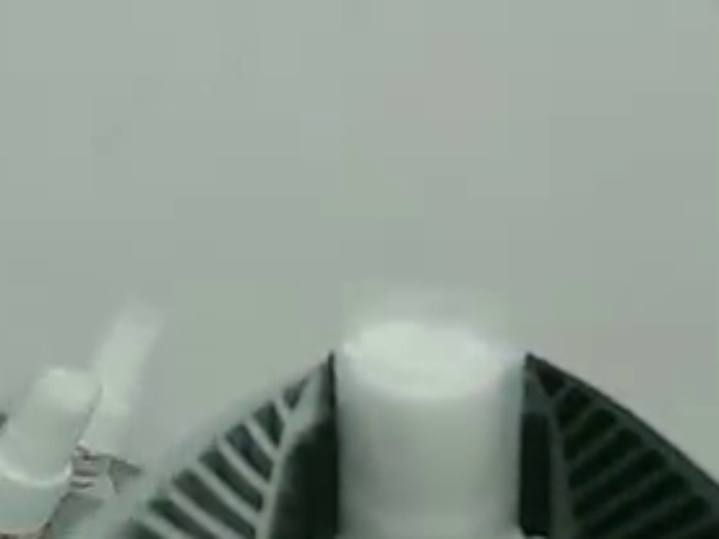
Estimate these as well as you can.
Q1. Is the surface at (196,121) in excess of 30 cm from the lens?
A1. yes

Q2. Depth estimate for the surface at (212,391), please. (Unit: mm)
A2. 570

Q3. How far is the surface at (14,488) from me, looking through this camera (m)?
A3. 0.306

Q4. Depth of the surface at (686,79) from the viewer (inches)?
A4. 21.0

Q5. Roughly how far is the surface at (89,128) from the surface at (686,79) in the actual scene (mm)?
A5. 269

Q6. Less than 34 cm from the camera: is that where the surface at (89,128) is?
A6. no

